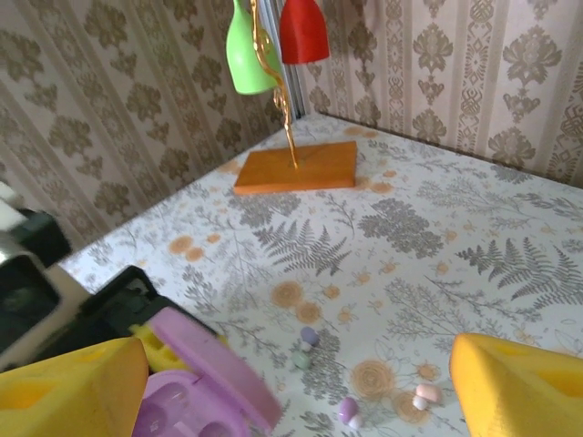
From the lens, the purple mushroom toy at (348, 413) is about 319 mm away.
